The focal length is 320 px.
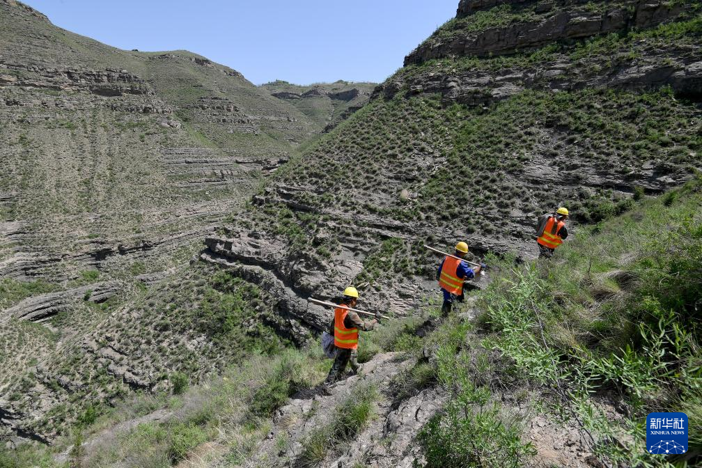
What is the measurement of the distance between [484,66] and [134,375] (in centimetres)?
2603

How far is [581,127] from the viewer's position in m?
14.7

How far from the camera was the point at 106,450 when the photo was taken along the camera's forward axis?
7074 millimetres

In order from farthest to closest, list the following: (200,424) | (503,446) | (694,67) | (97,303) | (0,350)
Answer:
(97,303)
(0,350)
(694,67)
(200,424)
(503,446)

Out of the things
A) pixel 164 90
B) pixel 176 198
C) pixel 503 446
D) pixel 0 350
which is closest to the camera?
pixel 503 446

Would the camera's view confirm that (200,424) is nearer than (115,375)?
Yes

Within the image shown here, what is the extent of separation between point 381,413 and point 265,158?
47142 millimetres

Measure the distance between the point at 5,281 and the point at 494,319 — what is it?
106 feet

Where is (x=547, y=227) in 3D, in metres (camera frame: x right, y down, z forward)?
(5.34, -0.18, 8.75)

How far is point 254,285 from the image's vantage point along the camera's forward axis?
1633cm

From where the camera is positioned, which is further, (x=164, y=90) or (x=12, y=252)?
(x=164, y=90)

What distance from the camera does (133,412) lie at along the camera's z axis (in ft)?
34.8

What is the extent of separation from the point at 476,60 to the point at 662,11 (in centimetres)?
910

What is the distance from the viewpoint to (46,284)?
2353cm

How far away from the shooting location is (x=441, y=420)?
3238mm

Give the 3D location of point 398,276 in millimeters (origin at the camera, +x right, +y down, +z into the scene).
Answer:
(1935, 1709, 13062)

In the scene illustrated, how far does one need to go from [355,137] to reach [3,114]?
40610 mm

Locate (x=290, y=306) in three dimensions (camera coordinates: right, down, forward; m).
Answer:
(-2.67, 3.16, 14.13)

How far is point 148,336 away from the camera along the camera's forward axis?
613 inches

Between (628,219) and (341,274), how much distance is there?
10.2 m

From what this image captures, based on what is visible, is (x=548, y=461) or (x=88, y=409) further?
(x=88, y=409)

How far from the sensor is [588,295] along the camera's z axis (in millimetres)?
4141

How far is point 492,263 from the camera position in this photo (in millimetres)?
7035
